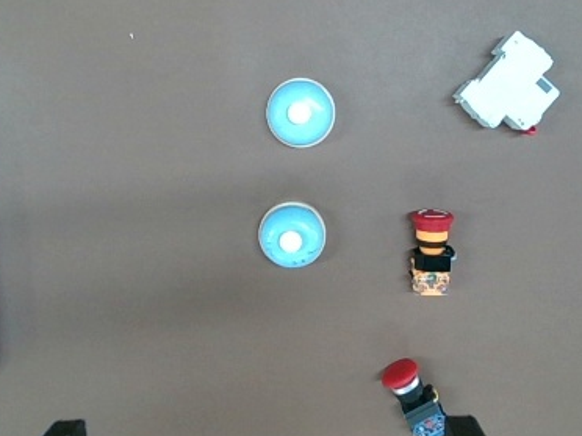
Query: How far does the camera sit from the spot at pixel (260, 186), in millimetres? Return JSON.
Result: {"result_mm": 582}
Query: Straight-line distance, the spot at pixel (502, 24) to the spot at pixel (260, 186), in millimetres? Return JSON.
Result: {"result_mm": 269}
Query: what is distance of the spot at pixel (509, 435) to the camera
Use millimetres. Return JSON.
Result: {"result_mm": 609}
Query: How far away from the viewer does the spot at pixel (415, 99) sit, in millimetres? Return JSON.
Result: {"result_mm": 559}
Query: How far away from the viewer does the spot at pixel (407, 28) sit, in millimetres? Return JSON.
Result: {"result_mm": 549}
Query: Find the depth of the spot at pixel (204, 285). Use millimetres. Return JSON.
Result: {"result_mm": 603}
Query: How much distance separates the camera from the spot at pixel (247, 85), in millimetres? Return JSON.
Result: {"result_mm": 567}
